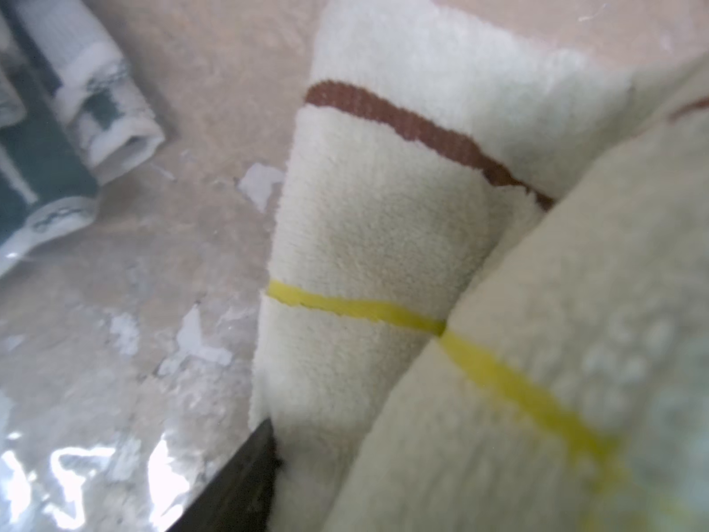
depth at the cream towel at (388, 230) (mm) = 85
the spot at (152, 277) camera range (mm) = 92
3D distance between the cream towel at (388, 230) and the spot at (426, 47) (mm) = 54
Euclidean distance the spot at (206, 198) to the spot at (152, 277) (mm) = 27
